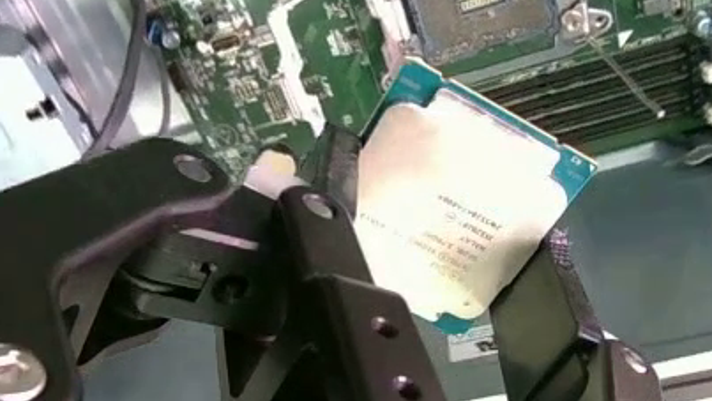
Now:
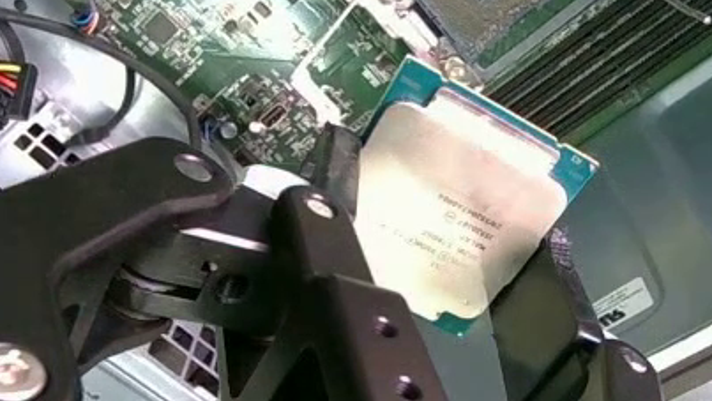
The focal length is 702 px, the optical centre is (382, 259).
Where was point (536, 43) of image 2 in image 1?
[495, 74]
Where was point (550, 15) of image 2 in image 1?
[517, 54]
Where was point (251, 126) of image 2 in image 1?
[198, 44]
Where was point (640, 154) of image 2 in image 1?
hidden
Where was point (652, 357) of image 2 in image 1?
hidden
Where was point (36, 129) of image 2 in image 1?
out of view
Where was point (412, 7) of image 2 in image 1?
out of view
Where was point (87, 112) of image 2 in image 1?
out of view
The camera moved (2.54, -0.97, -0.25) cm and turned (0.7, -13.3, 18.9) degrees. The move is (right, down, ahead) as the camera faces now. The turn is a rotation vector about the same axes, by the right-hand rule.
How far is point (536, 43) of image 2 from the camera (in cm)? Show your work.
Match in image 1: (495, 74)
Lens distortion: small
With the camera's turn undone = (495, 74) rotated by (-0.7, 13.3, -18.9) degrees = (597, 17)
Disparity in x = 597 - 536 = 61 px
Pixels from centre = 597 - 382 = 215 px
Depth = (focal length * move right - pixels from centre * move ahead) / disparity = (702 * 2.54 - 215 * (-0.25)) / 61 = (1783.08 - (-53.75)) / 61 = 1836.83 / 61 = 30.1 cm
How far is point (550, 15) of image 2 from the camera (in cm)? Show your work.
Match in image 1: (517, 54)
Lens distortion: small
With the camera's turn undone = (517, 54) rotated by (-0.7, 13.3, -18.9) degrees = (613, -12)
Disparity in x = 613 - 550 = 63 px
Pixels from centre = 613 - 382 = 231 px
Depth = (focal length * move right - pixels from centre * move ahead) / disparity = (702 * 2.54 - 231 * (-0.25)) / 63 = (1783.08 - (-57.75)) / 63 = 1840.83 / 63 = 29.2 cm
